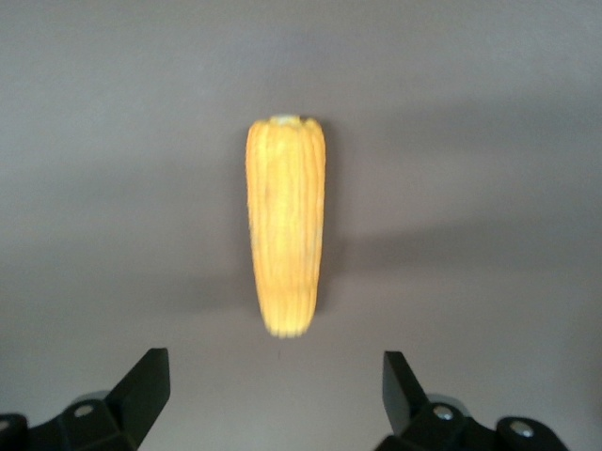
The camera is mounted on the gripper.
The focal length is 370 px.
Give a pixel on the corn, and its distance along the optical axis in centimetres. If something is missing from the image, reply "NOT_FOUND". (285, 236), 22.8 cm
